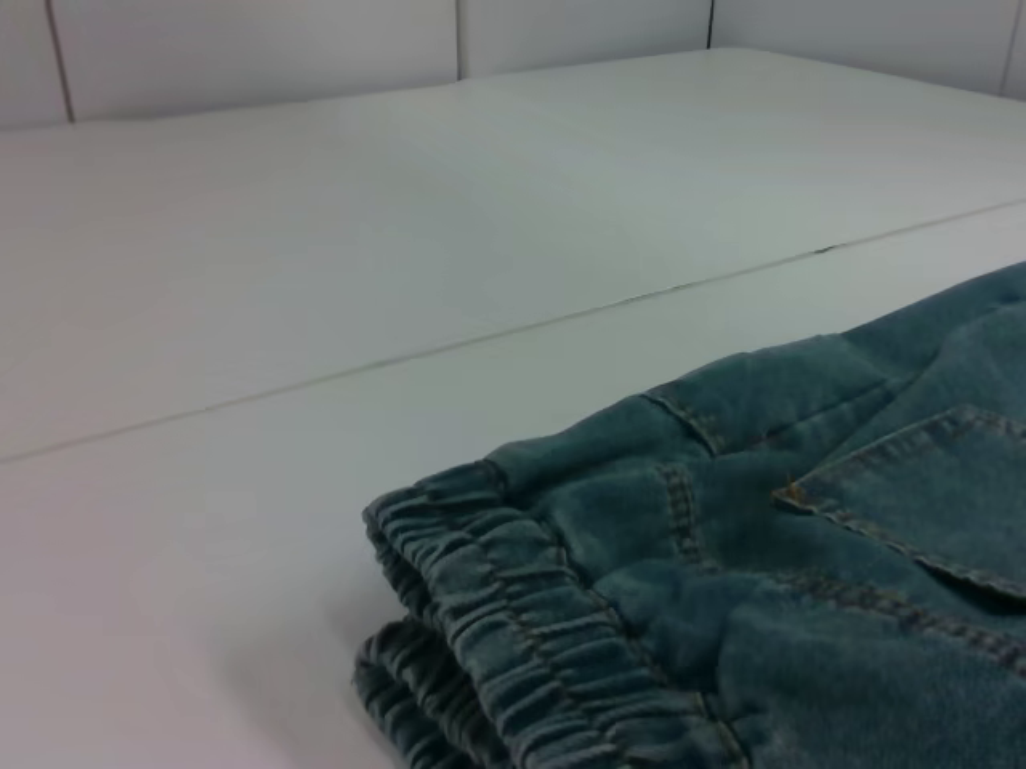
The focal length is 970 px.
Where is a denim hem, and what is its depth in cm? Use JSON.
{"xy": [571, 696], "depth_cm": 23.8}
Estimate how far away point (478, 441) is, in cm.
39.8
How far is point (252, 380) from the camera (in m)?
0.45
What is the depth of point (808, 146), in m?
0.81
